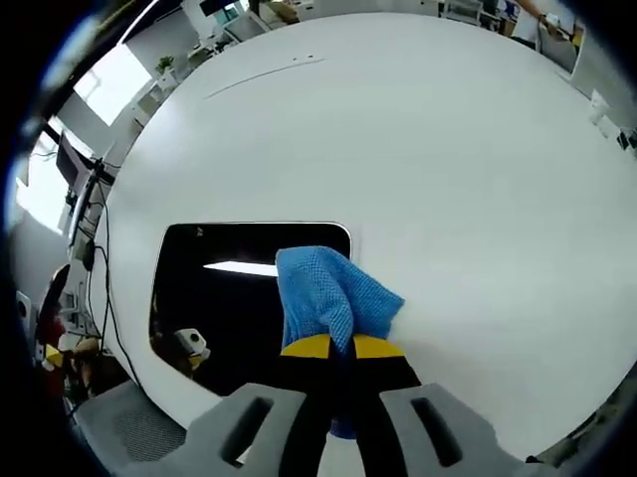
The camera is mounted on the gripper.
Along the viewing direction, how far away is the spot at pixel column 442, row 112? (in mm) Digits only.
174

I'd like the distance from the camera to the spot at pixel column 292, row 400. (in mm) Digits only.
53

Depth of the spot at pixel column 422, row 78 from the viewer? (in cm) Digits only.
20.1

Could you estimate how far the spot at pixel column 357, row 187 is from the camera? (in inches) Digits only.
6.4

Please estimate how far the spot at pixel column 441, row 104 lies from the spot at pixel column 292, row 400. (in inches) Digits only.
11.2

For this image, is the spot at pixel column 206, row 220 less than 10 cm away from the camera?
No

